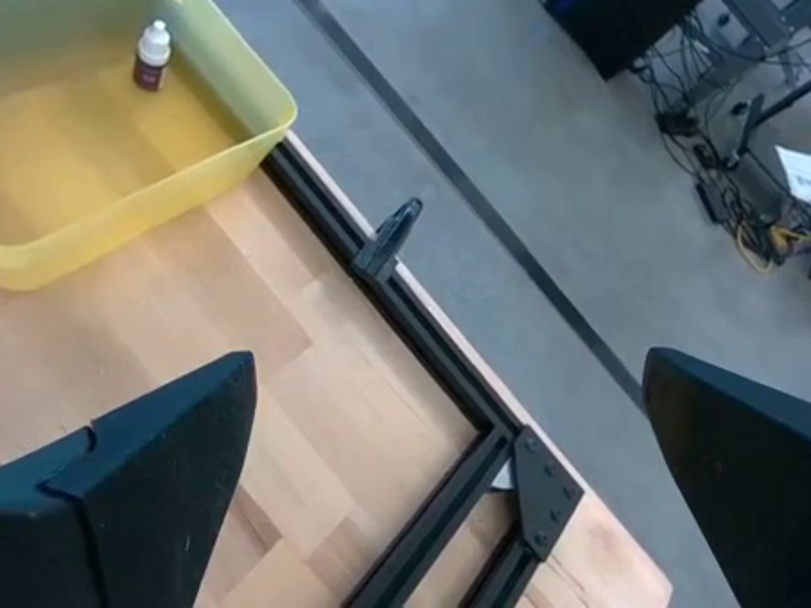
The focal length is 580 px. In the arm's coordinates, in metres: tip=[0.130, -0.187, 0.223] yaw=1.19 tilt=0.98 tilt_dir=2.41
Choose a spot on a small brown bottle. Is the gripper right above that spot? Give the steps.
Small brown bottle: at (155, 56)
Where the gripper would land: (215, 529)
Gap right in the picture ≈ -0.087 m
Gap up in the picture ≈ 0.255 m
Picture right, in the arm's axes = (cos(yaw), sin(yaw)) = (cos(1.19), sin(1.19)) = (0.372, 0.928)
Picture up, in the arm's axes = (-sin(yaw), cos(yaw)) = (-0.928, 0.372)
Move = gap right × picture right + gap up × picture up = -0.087 × (0.372, 0.928) + 0.255 × (-0.928, 0.372) = (-0.269, 0.014) m
Goal = tip + move = (0.130, -0.187) + (-0.269, 0.014) = (-0.139, -0.173) m
Length of the move = √((-0.269)² + 0.014²) = 0.269 m
Lined up (within 0.02 m)? 0.269 ≥ 0.02, so no
